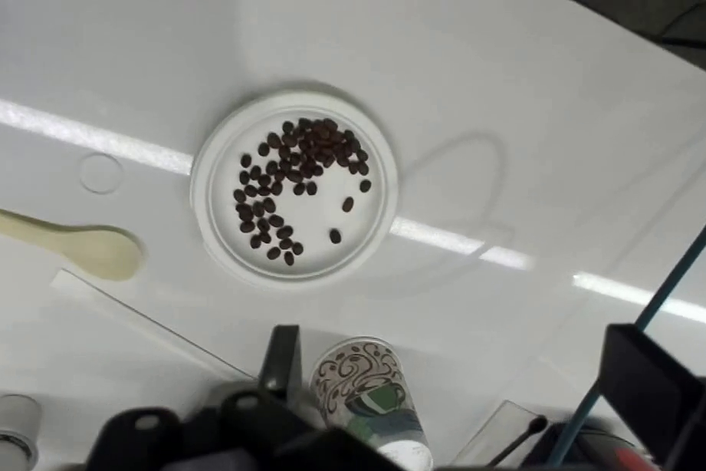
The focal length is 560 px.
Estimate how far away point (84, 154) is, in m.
0.37
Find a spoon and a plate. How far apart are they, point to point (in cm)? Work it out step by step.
Spoon: pixel (100, 248), depth ≈ 39.7 cm
Plate: pixel (314, 213), depth ≈ 42.7 cm
Difference across the image ≈ 15.2 cm
Depth difference = 42.7 - 39.7 = 3.0 cm
Total distance = √(difference across the image² + depth difference²) = √(15.2² + 3.0²) = 15.5 cm
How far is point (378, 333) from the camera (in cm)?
49.8
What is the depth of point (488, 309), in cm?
51.7
